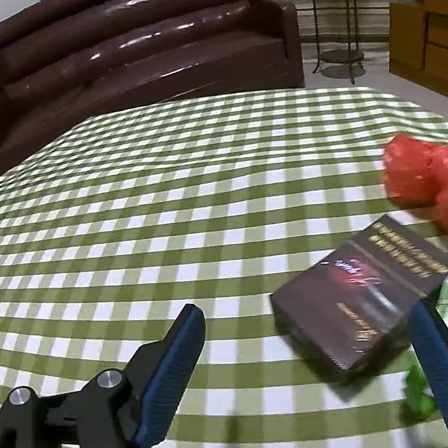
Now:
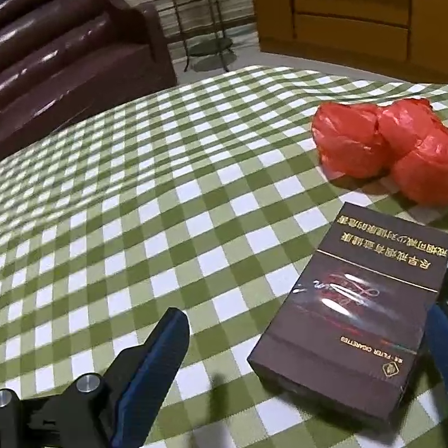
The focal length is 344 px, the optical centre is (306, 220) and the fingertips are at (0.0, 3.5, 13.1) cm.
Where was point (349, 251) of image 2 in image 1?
[372, 248]
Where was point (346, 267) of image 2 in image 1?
[363, 258]
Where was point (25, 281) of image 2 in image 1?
[123, 207]
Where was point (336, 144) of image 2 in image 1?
[397, 168]
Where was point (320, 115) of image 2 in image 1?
[393, 143]
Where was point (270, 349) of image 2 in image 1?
[287, 296]
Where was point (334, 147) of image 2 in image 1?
[395, 170]
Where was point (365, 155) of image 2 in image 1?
[417, 182]
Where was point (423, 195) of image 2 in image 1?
out of view
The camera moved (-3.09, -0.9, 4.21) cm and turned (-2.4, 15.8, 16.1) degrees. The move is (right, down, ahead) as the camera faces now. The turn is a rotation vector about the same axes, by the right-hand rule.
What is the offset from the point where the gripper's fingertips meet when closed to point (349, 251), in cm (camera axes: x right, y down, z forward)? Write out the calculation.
Match in image 1: (372, 248)
Lens distortion: small
Corrected for the turn = (372, 248) rotated by (2.4, -15.8, -16.1) degrees = (281, 227)
Shift in x = 281 - 349 = -68 px
Pixels from centre = 281 - 306 = -25 px
Depth = (focal length · move right - pixels from centre · move ahead) / shift = (344 · (-3.09) - (-25) · 4.21) / (-68) = (-1062.96 - (-105.25)) / (-68) = -957.71 / (-68) = 14.1 cm
Right of the camera = (x - centre x) · depth / focal length = (349 - 306) · 14.1 / 344 = 1.8 cm
Down from the camera = (y - centre y) · depth / focal length = (251 - 220) · 14.1 / 344 = 1.3 cm
From the fingertips = (right, down, depth) - fingertips = (1.8, 1.3, 14.1) - (0.0, 3.5, 13.1) = (1.8, -2.2, 1.0) cm
Between the fingers? no
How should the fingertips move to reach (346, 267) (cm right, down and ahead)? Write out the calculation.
Match in image 1: (363, 258)
Lens distortion: small
Corrected for the turn = (363, 258) rotated by (2.4, -15.8, -16.1) degrees = (275, 239)
Shift in x = 275 - 346 = -71 px
Pixels from centre = 275 - 306 = -31 px
Depth = (focal length · move right - pixels from centre · move ahead) / shift = (344 · (-3.09) - (-31) · 4.21) / (-71) = (-1062.96 - (-130.51)) / (-71) = -932.45 / (-71) = 13.1 cm
Right of the camera = (x - centre x) · depth / focal length = (346 - 306) · 13.1 / 344 = 1.5 cm
Down from the camera = (y - centre y) · depth / focal length = (267 - 220) · 13.1 / 344 = 1.8 cm
From the fingertips = (right, down, depth) - fingertips = (1.5, 1.8, 13.1) - (0.0, 3.5, 13.1) = (1.5, -1.7, 0.0) cm
Between the fingers? maybe
